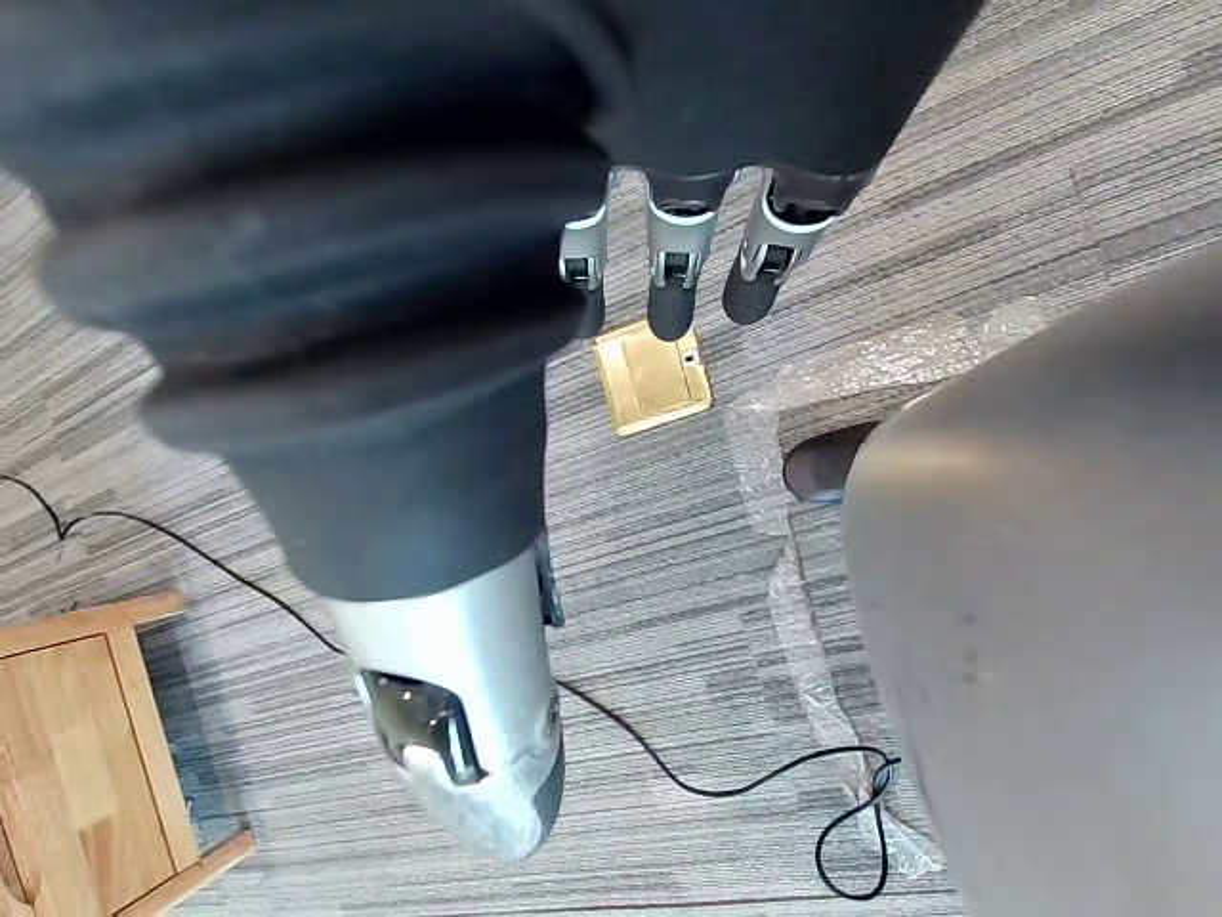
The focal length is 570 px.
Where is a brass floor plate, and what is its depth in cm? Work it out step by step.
Location: (655, 381)
Edges: (604, 388), (699, 359)
Span in pixels = sqrt((699 - 604)**2 + (388 - 359)**2) = 99 px
Physical span ~ 10.9 cm
Distance from the camera = focal length * physical span / span in pixels = 570 * 10.9 / 99 = 62.8 cm
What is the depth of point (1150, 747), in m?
0.08
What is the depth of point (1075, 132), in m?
0.51
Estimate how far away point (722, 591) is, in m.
0.63
